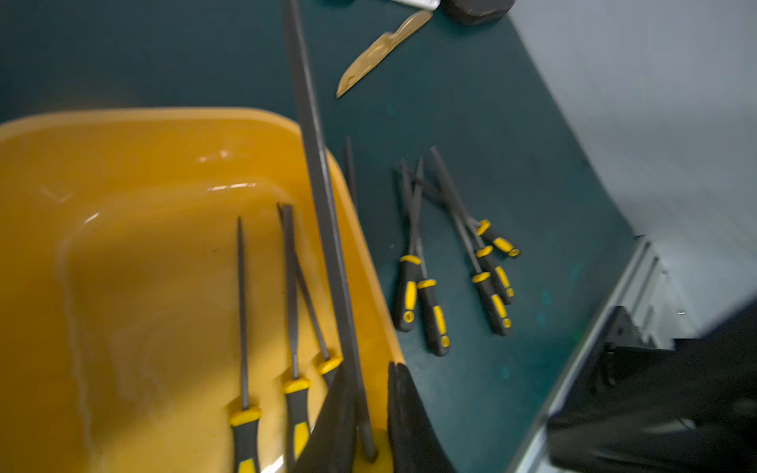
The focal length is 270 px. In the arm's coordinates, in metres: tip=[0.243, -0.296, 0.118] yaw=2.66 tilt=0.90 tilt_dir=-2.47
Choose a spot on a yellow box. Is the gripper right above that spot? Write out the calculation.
Yellow box: pixel (123, 135)
Going straight down, the gripper lands at: (307, 355)
Offset right in the image ≈ -0.108 m
Offset up in the image ≈ 0.100 m
Image right, in the arm's axes = (cos(yaw), sin(yaw)) = (cos(2.66), sin(2.66)) = (-0.886, 0.463)
Image up, in the arm's axes = (-sin(yaw), cos(yaw)) = (-0.463, -0.886)
Move = offset right × image right + offset up × image up = -0.108 × (-0.886, 0.463) + 0.100 × (-0.463, -0.886) = (0.049, -0.139) m
Goal = tip + move = (0.243, -0.296) + (0.049, -0.139) = (0.292, -0.435) m
Length of the move = √(0.049² + (-0.139)²) = 0.147 m
Lined up (within 0.02 m)? 0.147 ≥ 0.02, so no
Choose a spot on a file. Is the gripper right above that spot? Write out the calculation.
File: pixel (323, 205)
Going straight down, the gripper lands at: (307, 355)
Offset right in the image ≈ -0.032 m (measured in the arm's xy plane; from this camera angle, the point appears right of the landing spot)
Offset up in the image ≈ 0.044 m
Image right, in the arm's axes = (cos(yaw), sin(yaw)) = (cos(2.66), sin(2.66)) = (-0.886, 0.463)
Image up, in the arm's axes = (-sin(yaw), cos(yaw)) = (-0.463, -0.886)
Move = offset right × image right + offset up × image up = -0.032 × (-0.886, 0.463) + 0.044 × (-0.463, -0.886) = (0.008, -0.054) m
Goal = tip + move = (0.243, -0.296) + (0.008, -0.054) = (0.251, -0.350) m
Length of the move = √(0.008² + (-0.054)²) = 0.055 m
Lined up (within 0.02 m)? 0.055 ≥ 0.02, so no
